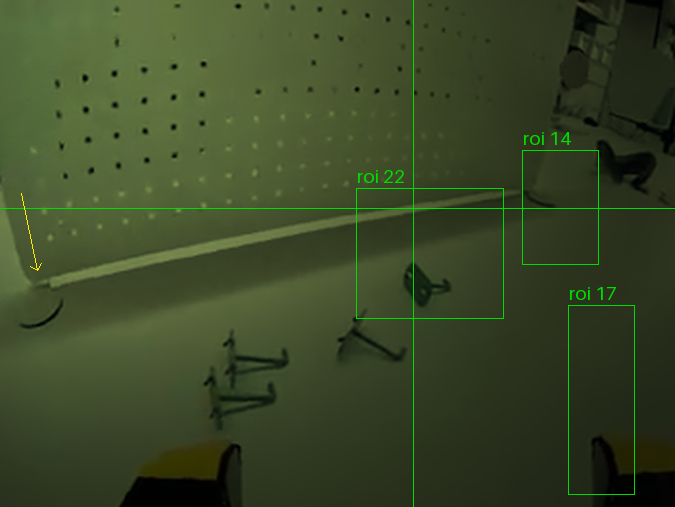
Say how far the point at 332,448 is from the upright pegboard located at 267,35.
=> approximately 32.2 cm
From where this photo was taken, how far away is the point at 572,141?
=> approximately 116.5 cm
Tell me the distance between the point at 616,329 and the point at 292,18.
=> approximately 41.5 cm
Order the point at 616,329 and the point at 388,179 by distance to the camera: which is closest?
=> the point at 616,329
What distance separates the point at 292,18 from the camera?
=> approximately 31.7 cm
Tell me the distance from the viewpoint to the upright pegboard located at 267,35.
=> approximately 31.6 cm
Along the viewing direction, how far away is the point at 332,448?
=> approximately 21.4 cm
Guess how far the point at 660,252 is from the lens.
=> approximately 46.9 cm
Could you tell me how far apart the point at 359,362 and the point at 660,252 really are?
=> approximately 51.1 cm
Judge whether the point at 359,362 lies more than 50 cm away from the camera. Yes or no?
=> no
